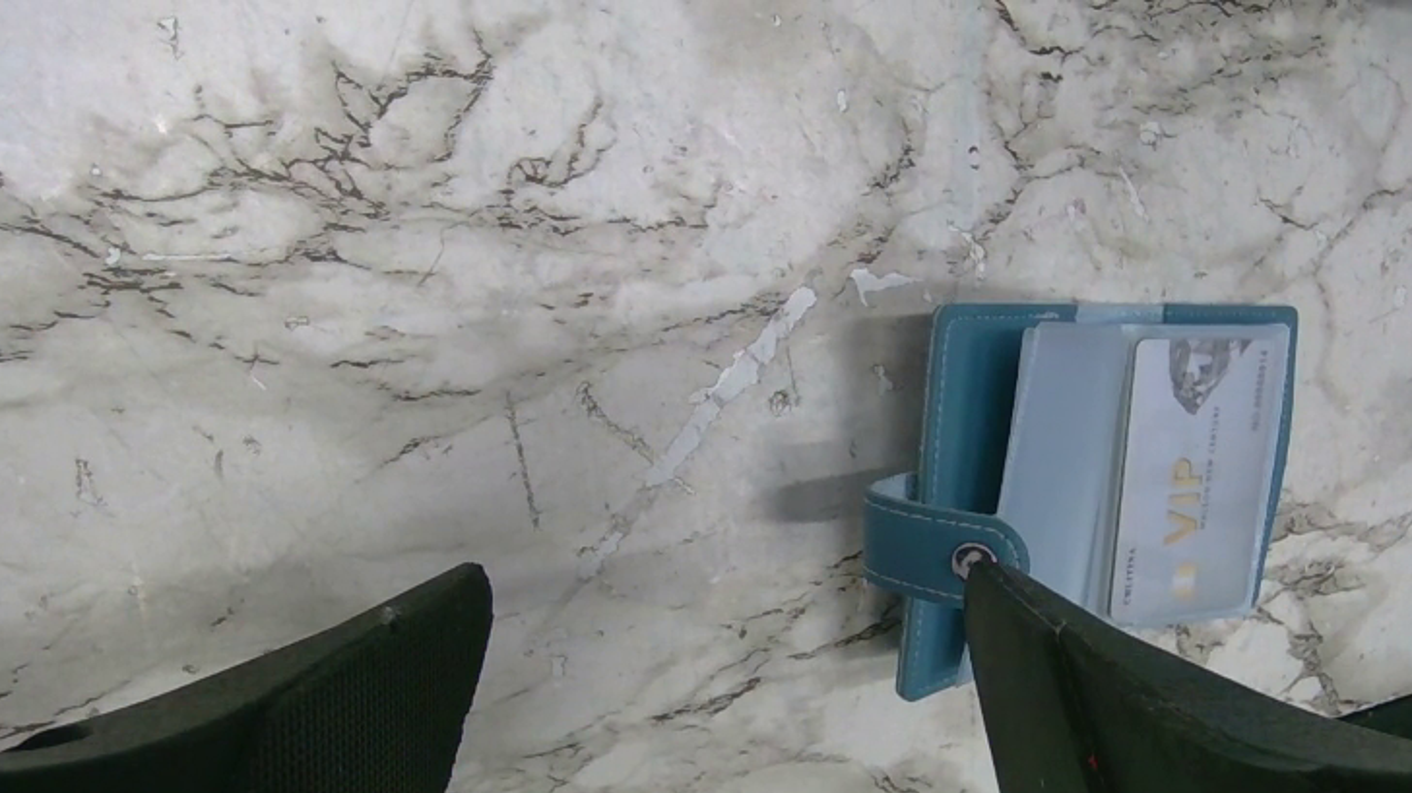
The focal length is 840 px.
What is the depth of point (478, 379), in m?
0.19
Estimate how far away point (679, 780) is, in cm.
22.6
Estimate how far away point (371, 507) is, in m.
0.18
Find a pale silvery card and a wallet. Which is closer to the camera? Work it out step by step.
Pale silvery card: at (1209, 379), depth ≈ 25.0 cm
Wallet: at (933, 528), depth ≈ 18.6 cm
Depths: 18.6 < 25.0
Closer to the camera: wallet
